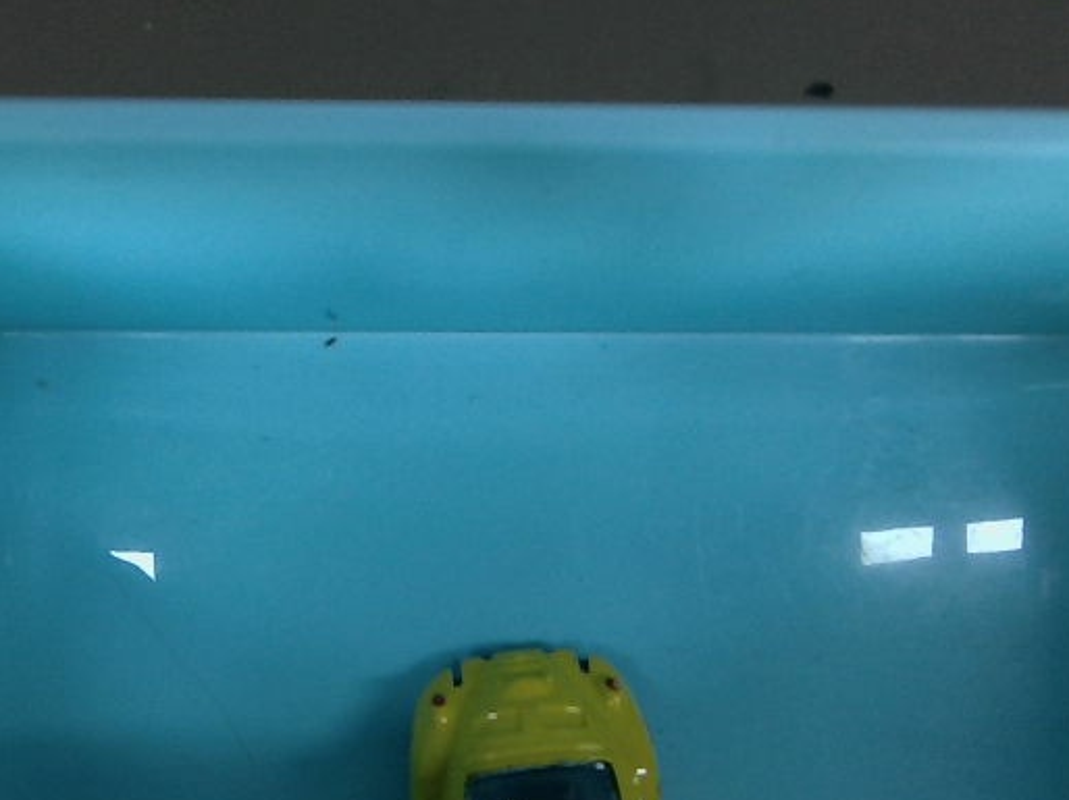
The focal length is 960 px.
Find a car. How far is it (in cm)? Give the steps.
Location: (535, 759)
Opposite edges: (413, 796), (659, 787)
Span in pixels = √((659 - 413)² + (796 - 787)²) = 246 px
Physical span ≈ 4.4 cm
Distance from the camera = focal length · physical span / span in pixels = 960 · 4.4 / 246 = 17.2 cm
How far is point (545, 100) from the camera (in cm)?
20.3
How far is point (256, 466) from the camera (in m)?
0.197
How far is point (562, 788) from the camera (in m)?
0.165
